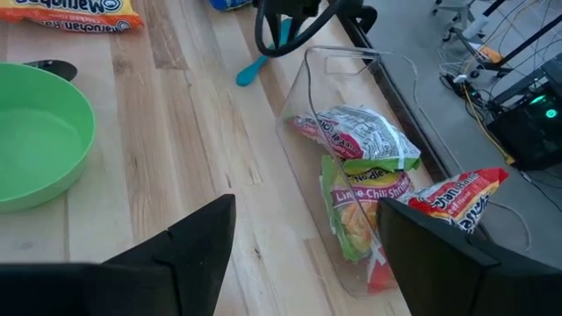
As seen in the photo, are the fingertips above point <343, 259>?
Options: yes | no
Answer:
yes
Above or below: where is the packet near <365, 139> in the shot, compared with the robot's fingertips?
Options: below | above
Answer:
above
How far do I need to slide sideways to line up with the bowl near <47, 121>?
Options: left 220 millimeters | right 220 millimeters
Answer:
left 220 millimeters
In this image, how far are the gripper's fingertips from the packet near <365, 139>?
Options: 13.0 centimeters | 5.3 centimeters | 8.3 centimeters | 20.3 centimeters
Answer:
20.3 centimeters
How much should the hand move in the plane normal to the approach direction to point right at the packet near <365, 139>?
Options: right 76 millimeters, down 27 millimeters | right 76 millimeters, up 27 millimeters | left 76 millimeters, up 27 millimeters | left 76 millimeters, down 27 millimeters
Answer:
right 76 millimeters, down 27 millimeters
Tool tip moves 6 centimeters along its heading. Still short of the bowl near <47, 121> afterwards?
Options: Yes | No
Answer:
Yes
